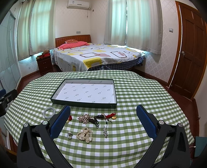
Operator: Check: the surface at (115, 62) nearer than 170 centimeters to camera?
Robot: yes
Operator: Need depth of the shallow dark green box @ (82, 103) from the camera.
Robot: 33.2 centimeters
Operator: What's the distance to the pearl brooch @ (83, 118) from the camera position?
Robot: 28.4 centimeters
